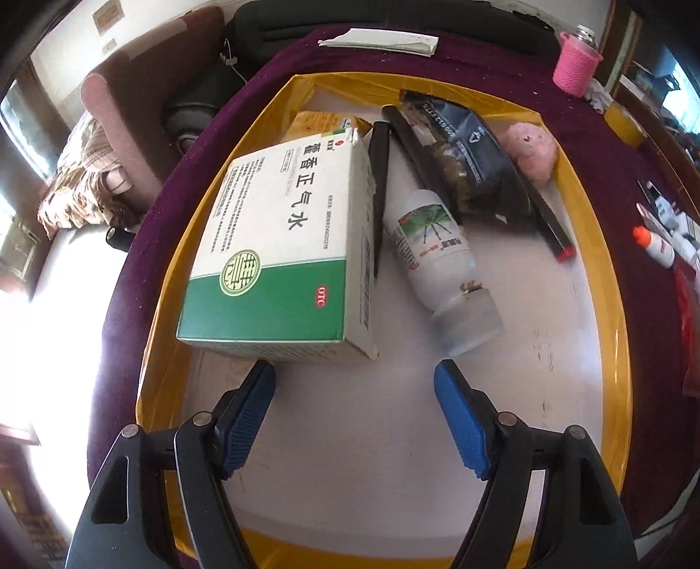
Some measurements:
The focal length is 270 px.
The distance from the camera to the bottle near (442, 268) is 4.2 inches.
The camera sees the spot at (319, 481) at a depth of 3.9 inches.
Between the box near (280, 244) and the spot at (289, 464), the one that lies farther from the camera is the spot at (289, 464).
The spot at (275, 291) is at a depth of 3.0 inches.
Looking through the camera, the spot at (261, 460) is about 4.1 inches away.
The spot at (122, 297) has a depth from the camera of 5.2 inches.
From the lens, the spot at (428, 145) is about 6.1 inches away.
